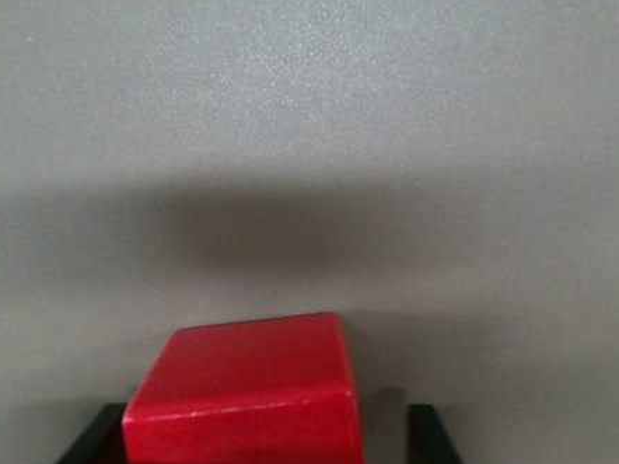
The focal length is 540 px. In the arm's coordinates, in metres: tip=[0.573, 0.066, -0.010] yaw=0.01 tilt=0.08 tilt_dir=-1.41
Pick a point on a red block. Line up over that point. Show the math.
Red block: at (244, 421)
Spot straight below the gripper: (270, 423)
Offset right in the picture ≈ -0.003 m
Offset up in the picture ≈ 0.027 m
Picture right, in the arm's axes = (cos(yaw), sin(yaw)) = (cos(0.01), sin(0.01)) = (1.000, 0.010)
Picture up, in the arm's axes = (-sin(yaw), cos(yaw)) = (-0.010, 1.000)
Move = offset right · picture right + offset up · picture up = -0.003 · (1.000, 0.010) + 0.027 · (-0.010, 1.000) = (-0.003, 0.027) m
New position = tip + move = (0.573, 0.066) + (-0.003, 0.027) = (0.570, 0.093) m
Length of the move = √((-0.003)² + 0.027²) = 0.027 m
Lined up already (within 0.02 m)? 0.027 ≥ 0.02, so no
